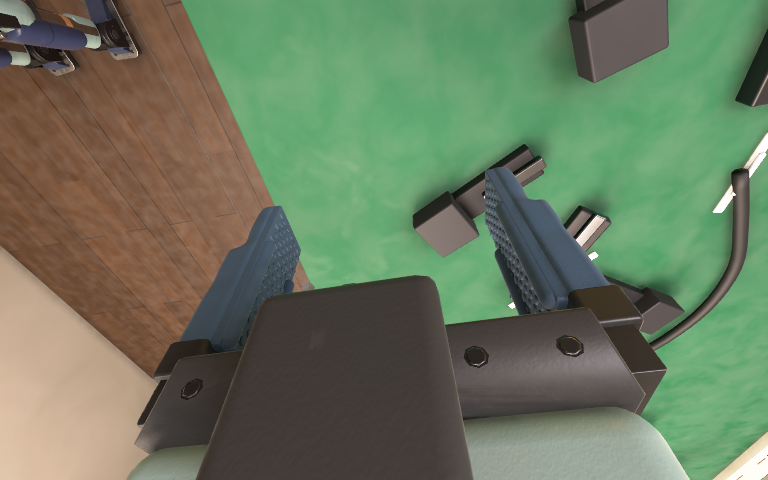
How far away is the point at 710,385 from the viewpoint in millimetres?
566

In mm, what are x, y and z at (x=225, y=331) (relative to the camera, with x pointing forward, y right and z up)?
(99, -47, -27)

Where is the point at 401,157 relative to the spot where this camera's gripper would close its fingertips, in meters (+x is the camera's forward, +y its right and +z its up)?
(0.154, 0.016, 0.064)

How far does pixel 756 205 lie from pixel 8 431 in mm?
2080

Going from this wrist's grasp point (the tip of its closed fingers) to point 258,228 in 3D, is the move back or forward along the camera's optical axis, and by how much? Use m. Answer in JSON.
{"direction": "back", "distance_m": 0.018}

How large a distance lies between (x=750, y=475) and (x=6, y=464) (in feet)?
7.385

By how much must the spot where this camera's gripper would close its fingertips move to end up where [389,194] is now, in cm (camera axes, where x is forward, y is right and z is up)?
(17.7, 0.5, 3.3)

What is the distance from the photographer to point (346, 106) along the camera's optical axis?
28.3 centimetres

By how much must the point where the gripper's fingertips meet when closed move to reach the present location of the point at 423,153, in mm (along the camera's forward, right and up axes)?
(152, 36, 67)

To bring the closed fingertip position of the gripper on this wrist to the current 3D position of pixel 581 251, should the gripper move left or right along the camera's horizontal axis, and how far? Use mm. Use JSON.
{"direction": "right", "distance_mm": 56}

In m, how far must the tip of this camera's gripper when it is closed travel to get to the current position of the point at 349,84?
0.164

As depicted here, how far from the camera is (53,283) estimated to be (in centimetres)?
139.9

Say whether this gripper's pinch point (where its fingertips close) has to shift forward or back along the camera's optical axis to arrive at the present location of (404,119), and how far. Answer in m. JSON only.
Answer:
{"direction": "forward", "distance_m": 0.132}

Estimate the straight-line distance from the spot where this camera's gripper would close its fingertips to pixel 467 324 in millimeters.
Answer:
92

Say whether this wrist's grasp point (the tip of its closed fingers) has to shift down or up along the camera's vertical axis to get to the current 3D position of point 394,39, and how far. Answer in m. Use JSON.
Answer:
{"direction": "up", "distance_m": 0.139}

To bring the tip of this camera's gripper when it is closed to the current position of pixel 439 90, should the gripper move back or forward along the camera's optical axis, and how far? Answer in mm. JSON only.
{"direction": "forward", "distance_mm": 118}

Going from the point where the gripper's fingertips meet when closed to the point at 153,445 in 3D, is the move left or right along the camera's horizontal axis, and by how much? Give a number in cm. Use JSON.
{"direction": "left", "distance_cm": 4.6}

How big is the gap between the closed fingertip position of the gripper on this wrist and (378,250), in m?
0.223

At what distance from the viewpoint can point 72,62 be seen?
0.881m

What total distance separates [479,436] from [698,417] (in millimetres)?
880
